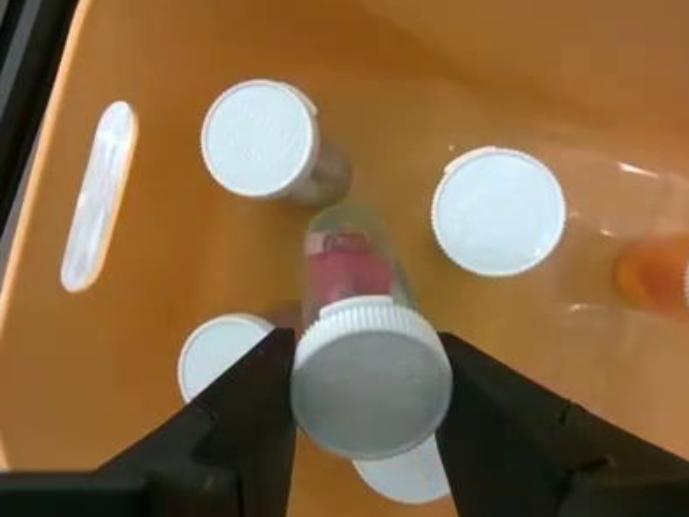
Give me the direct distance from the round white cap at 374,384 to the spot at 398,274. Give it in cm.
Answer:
3.5 centimetres
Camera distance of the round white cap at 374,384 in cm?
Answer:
9.4 centimetres
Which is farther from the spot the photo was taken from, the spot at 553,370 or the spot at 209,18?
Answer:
The spot at 553,370
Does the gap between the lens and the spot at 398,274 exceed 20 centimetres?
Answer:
No
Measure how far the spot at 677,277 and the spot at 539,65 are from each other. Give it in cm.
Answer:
6.0 centimetres
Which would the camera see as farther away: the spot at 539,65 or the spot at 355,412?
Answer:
The spot at 539,65
